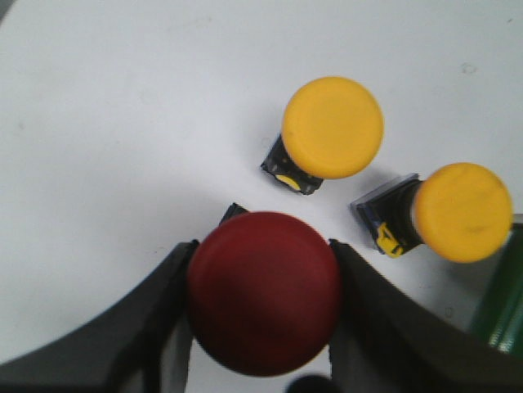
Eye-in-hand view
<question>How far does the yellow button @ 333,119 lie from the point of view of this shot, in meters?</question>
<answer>0.149</answer>
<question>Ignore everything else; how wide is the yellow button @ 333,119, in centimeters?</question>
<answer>3.8</answer>
